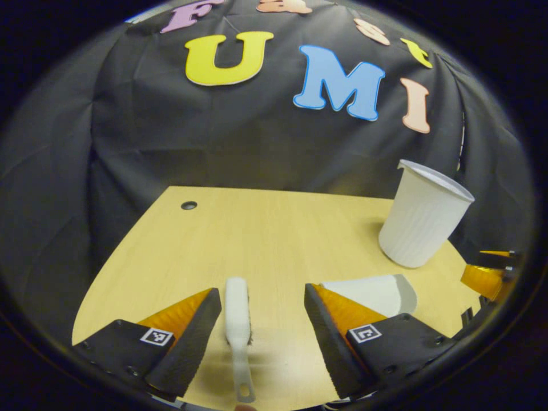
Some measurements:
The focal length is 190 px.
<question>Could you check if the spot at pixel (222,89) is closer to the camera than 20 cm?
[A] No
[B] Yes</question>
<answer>A</answer>
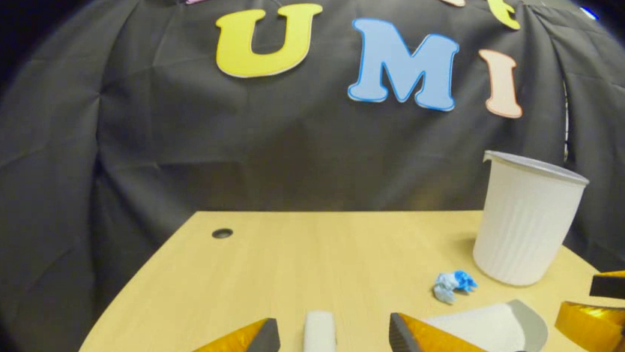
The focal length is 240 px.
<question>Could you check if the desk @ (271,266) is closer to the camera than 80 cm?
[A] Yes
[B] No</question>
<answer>A</answer>
